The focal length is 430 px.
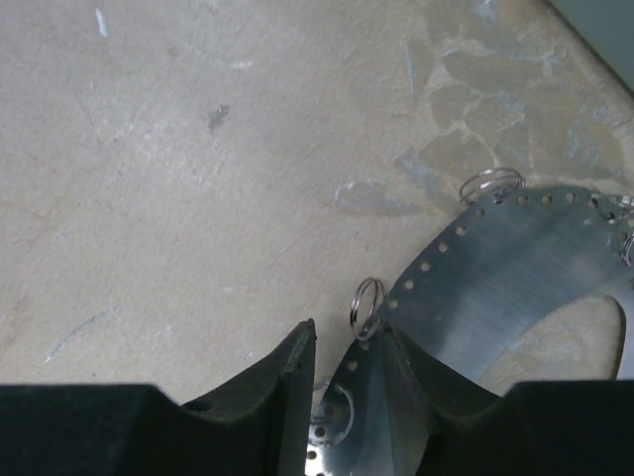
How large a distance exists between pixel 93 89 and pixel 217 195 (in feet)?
0.194

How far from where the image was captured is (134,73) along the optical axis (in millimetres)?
165

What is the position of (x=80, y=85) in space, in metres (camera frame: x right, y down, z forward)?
(-0.086, -0.056, 0.166)

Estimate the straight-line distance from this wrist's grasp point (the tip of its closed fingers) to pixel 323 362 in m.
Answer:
0.032

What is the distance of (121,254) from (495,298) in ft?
0.480

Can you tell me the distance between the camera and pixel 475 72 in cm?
16.1

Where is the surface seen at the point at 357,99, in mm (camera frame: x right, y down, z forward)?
(16, -52, 163)

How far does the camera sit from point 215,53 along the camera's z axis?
164 mm

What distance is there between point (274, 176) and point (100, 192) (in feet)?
0.215

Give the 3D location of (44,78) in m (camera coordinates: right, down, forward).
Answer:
(-0.099, -0.058, 0.166)

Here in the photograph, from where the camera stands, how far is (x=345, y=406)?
16.8 centimetres

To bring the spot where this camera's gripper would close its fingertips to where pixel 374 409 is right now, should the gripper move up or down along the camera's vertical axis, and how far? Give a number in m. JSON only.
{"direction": "down", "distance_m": 0.039}

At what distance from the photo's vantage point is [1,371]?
0.174m

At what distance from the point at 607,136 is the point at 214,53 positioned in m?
0.156

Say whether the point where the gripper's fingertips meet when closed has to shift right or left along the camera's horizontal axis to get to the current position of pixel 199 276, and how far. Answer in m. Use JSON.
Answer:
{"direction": "left", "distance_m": 0.056}

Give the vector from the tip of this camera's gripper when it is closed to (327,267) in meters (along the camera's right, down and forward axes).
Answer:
(-0.007, -0.017, 0.020)

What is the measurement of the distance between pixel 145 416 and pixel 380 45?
0.518 feet

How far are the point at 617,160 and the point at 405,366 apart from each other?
0.133m

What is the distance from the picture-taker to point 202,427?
0.045 m

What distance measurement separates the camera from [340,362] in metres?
0.170

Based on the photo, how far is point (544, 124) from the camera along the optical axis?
0.161m

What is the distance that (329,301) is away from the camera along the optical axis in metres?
0.169
